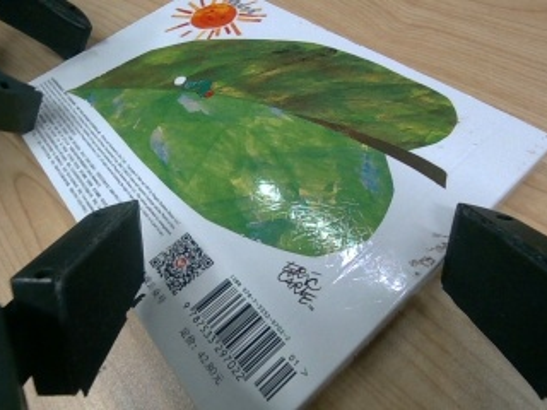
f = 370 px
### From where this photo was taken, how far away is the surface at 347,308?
roughly 0.088m

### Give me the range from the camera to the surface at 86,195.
roughly 0.125m

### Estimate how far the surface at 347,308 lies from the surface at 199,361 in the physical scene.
roughly 0.037m

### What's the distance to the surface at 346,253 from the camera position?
roughly 0.094m

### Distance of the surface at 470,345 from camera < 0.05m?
no

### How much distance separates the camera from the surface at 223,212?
roughly 0.103m

